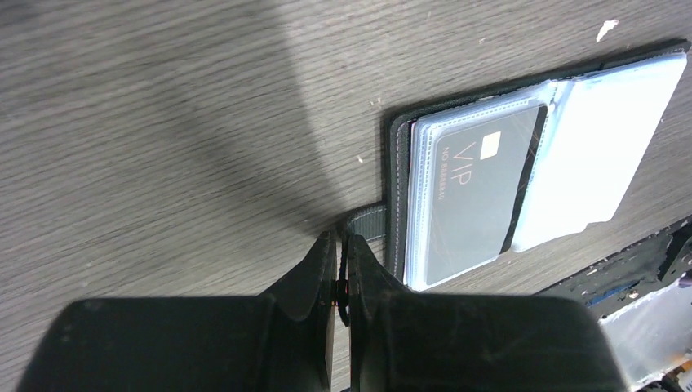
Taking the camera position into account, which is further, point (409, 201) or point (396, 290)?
point (409, 201)

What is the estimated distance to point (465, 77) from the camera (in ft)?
0.439

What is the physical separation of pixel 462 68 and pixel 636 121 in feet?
0.352

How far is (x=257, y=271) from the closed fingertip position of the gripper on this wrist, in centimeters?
3.7

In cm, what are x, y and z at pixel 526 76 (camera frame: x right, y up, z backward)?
(7.5, 5.0, -14.5)

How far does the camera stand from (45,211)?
10.5 centimetres

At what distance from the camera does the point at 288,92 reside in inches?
4.42

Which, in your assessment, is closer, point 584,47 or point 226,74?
point 226,74

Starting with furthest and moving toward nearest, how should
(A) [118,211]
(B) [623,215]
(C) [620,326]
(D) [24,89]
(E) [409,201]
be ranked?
1. (C) [620,326]
2. (B) [623,215]
3. (E) [409,201]
4. (A) [118,211]
5. (D) [24,89]

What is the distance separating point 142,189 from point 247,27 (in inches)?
2.37

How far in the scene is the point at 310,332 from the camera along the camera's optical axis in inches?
2.56

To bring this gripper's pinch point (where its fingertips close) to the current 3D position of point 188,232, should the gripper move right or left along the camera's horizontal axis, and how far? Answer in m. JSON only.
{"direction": "left", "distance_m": 0.054}

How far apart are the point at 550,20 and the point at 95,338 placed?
164 millimetres

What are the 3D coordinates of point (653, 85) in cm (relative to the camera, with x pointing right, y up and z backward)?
(14.2, 5.1, -16.1)

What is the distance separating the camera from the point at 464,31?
0.123 metres

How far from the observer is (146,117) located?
101mm

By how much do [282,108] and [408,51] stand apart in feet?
0.154

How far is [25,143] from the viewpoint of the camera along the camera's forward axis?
0.307ft

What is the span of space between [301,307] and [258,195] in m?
0.065

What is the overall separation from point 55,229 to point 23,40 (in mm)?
56

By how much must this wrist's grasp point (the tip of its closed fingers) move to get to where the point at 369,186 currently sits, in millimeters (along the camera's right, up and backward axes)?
(13, 23, 3)

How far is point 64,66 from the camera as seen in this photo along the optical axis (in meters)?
0.088

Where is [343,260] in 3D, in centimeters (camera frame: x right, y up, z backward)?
(-0.1, -2.7, -14.9)

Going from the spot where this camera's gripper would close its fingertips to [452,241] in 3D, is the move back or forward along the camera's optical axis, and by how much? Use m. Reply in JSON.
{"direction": "forward", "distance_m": 0.021}

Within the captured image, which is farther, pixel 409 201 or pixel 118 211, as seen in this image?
pixel 409 201

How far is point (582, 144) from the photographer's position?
166mm

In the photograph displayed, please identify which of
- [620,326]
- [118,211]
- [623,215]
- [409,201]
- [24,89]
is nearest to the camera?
[24,89]
